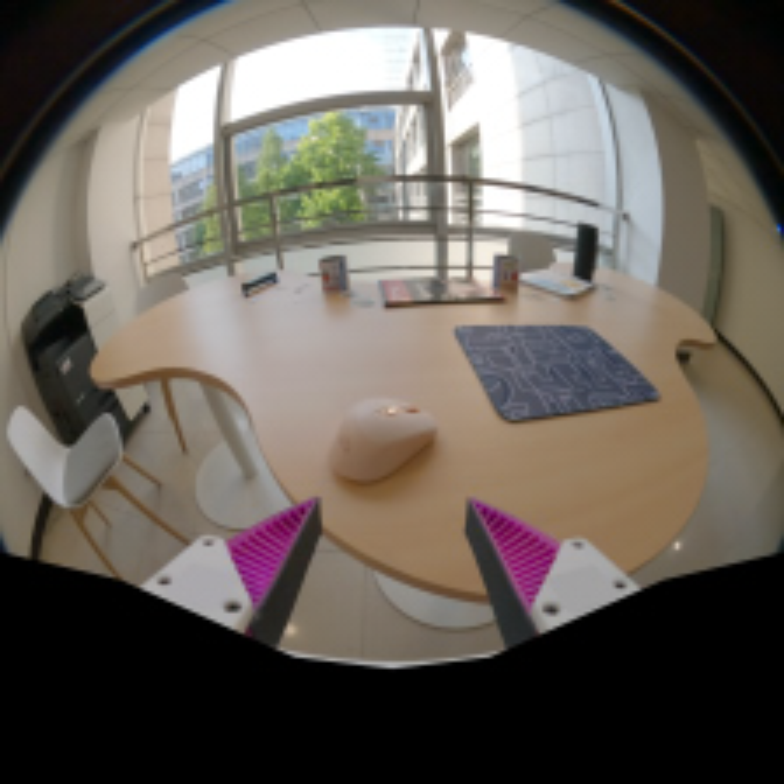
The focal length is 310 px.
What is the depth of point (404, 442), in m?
0.275
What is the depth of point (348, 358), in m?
0.452
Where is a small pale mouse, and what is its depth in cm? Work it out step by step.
Pixel: (372, 435)
Opposite edges: (334, 470), (413, 407)
Apparent span = √((413 - 334)² + (470 - 407)²) = 101 px
Actual span ≈ 9.5 cm
Depth = focal length × actual span / apparent span = 310 × 9.5 / 101 = 29.2 cm
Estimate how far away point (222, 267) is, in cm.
196.4
